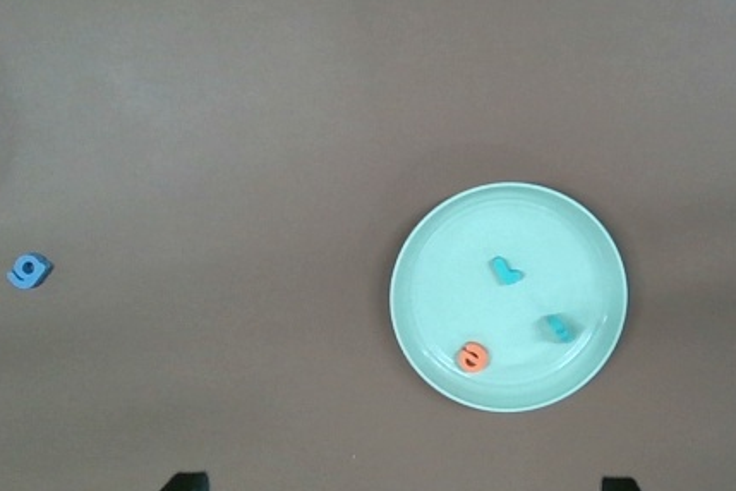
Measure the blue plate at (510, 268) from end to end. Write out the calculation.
Real size: about 19.9 cm
Endpoints: (390, 297), (627, 297)
Size in pixels = 627 - 390 = 237 px
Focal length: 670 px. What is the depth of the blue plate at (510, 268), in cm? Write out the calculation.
Depth = focal length * real size / size in pixels = 670 * 19.9 / 237 = 56.3 cm
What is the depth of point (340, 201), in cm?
56.4
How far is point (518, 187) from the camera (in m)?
0.539
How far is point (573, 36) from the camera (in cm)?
53.5
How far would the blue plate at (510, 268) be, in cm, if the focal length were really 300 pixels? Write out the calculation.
Depth = focal length * real size / size in pixels = 300 * 19.9 / 237 = 25.2 cm
